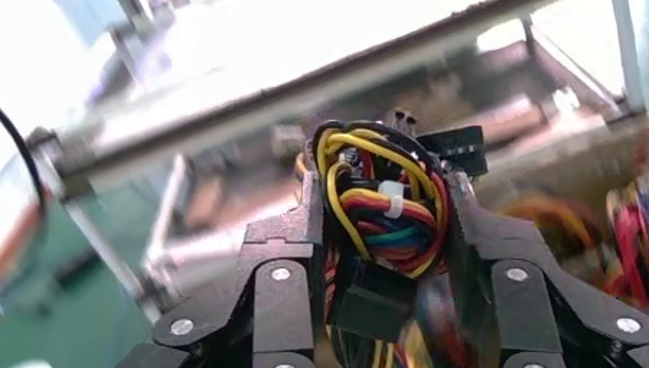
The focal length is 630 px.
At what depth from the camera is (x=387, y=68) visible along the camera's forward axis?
111.4cm

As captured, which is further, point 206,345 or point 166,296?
point 166,296

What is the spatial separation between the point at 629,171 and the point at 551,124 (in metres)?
1.018

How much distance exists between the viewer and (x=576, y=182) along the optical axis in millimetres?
382

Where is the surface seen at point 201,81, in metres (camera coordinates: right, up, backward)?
(-0.250, 0.208, -1.292)

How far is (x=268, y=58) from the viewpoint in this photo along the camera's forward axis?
49.92 inches

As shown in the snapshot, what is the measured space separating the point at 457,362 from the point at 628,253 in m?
0.092

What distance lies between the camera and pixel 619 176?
379 mm

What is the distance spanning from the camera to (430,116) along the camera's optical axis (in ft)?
4.959

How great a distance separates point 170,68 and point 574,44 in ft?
3.271

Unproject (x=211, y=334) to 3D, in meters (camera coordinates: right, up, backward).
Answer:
(-0.017, -0.023, -0.096)

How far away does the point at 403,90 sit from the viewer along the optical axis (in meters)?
1.687

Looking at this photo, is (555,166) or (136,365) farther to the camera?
(555,166)

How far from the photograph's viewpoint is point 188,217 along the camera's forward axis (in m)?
1.668

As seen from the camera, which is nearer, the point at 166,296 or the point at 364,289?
the point at 364,289

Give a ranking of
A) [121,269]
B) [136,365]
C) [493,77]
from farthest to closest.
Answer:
[493,77] > [121,269] > [136,365]

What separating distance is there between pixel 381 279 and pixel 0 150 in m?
2.888

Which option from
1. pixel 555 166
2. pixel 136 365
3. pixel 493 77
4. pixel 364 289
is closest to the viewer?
pixel 136 365

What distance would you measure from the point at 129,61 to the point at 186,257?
0.566m

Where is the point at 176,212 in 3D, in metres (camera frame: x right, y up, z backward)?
(-0.398, -0.079, -1.715)

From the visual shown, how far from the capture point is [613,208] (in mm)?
294

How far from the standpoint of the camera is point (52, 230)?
9.815 feet

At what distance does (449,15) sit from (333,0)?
1.151ft
